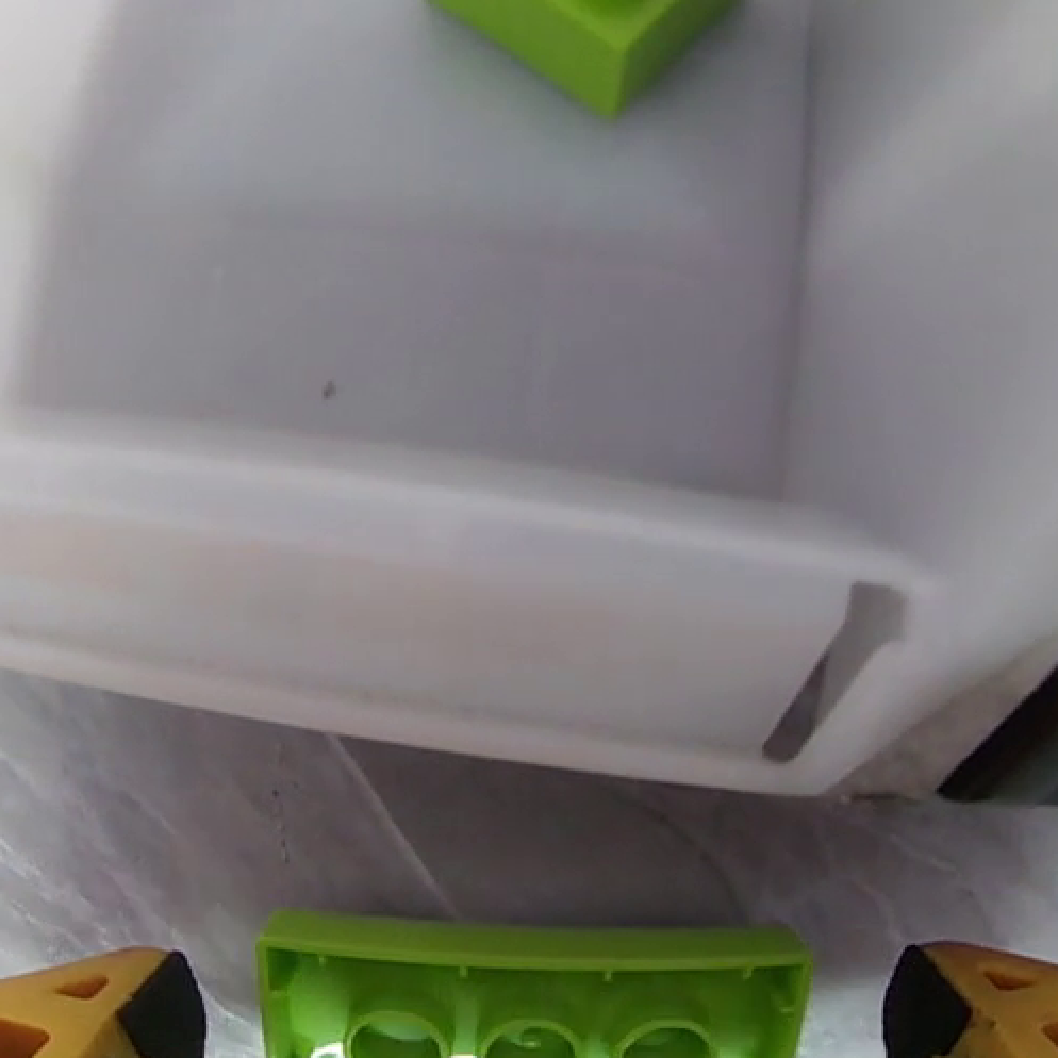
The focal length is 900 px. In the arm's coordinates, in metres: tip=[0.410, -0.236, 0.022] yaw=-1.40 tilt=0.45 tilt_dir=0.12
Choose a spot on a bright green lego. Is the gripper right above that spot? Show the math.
Bright green lego: at (424, 1042)
Where the gripper would land: (570, 987)
Error right in the image: about -0.017 m
Error up in the image: about -0.009 m
Image right, in the arm's axes = (cos(yaw), sin(yaw)) = (cos(-1.40), sin(-1.40)) = (0.170, -0.985)
Image up, in the arm's axes = (-sin(yaw), cos(yaw)) = (0.985, 0.170)
Move = error right * image right + error up * image up = -0.017 * (0.170, -0.985) + (-0.009) * (0.985, 0.170) = (-0.012, 0.015) m
Target = tip + move = (0.410, -0.236) + (-0.012, 0.015) = (0.398, -0.221) m
Distance to move = sqrt((-0.012)^2 + 0.015^2) = 0.019 m
Lined up (within 0.02 m)? 0.019 < 0.02, so yes
